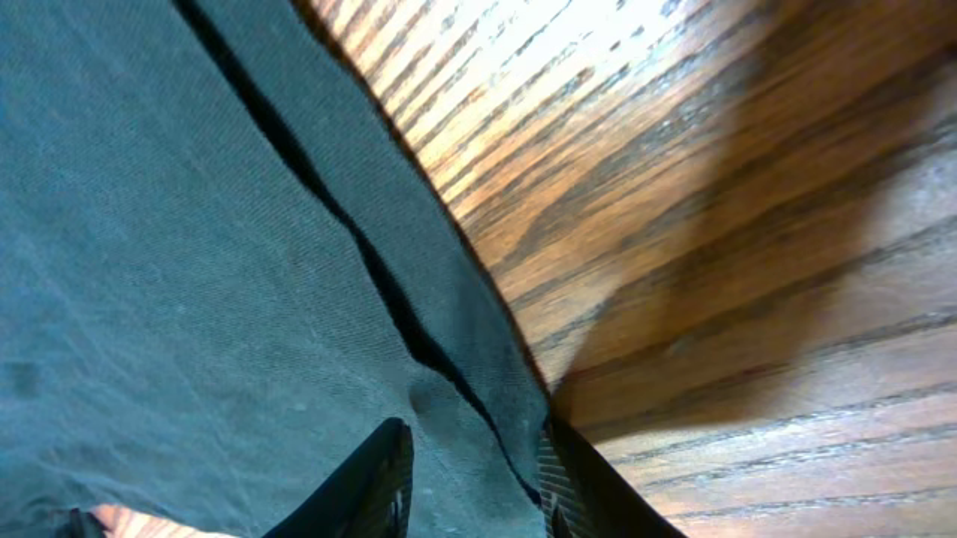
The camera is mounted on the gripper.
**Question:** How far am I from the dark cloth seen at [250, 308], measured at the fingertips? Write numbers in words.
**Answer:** Six centimetres.

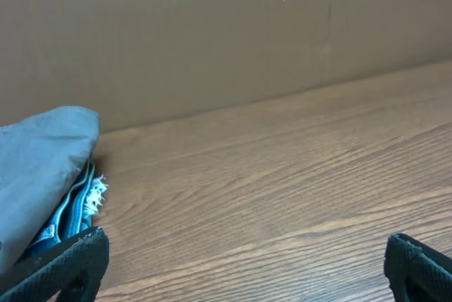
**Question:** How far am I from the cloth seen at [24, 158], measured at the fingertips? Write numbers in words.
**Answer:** Thirty-nine centimetres.

